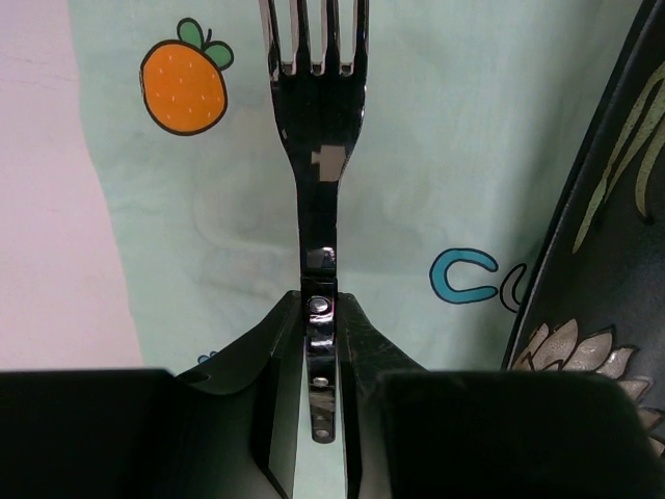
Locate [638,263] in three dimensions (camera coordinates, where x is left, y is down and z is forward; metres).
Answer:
(-0.092, 0.002, 0.122)

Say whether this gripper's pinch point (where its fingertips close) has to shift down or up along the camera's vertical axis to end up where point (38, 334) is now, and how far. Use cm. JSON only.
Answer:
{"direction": "down", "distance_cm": 3.1}

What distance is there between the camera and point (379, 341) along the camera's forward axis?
0.095m

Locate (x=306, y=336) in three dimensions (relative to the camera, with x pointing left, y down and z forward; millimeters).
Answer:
(10, 27, 135)

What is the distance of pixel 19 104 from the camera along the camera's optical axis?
6.91 inches

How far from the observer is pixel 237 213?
16.7cm

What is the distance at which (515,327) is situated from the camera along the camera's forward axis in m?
0.131

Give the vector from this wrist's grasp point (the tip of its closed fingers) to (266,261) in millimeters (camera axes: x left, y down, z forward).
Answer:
(23, -14, 23)

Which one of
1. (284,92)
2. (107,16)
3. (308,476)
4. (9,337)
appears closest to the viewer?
(284,92)

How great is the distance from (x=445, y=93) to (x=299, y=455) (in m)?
0.191

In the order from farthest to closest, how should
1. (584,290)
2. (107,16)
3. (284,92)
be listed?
(107,16) > (584,290) > (284,92)

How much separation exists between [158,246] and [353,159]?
0.102 m

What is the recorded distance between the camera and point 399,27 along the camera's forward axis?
12.4 centimetres

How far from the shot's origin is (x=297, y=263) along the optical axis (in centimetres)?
16.9

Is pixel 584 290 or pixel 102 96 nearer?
pixel 584 290

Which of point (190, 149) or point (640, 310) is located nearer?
point (640, 310)

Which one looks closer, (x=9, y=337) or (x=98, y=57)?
(x=98, y=57)

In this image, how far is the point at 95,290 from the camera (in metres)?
0.211

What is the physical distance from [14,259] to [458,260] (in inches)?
9.08

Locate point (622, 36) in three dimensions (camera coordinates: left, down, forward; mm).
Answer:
(-78, -60, 110)

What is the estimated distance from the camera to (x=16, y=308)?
9.31 inches

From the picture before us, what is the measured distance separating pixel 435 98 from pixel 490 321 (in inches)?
3.31

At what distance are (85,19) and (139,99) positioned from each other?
3.3 centimetres

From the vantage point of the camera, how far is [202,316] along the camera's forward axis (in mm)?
197

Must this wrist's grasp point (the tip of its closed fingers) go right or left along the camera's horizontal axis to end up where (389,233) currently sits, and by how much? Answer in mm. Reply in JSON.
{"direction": "right", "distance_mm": 26}

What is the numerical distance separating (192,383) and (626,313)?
134 mm

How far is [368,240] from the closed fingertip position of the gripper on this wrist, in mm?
29
